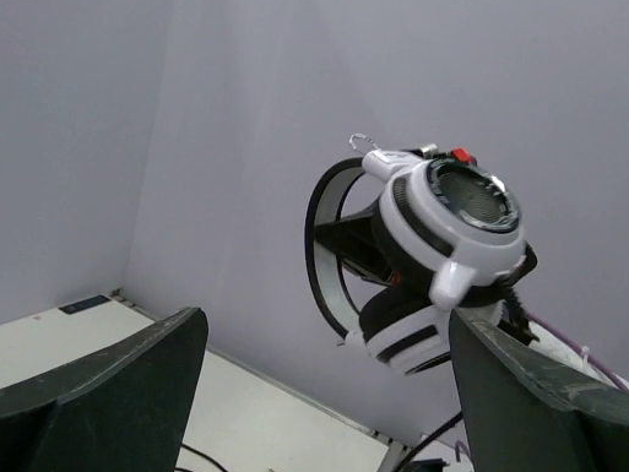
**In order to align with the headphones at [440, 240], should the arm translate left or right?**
right

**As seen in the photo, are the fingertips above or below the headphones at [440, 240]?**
below

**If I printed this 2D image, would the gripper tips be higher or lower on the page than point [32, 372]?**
higher

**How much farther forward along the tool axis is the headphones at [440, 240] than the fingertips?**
4.0 inches

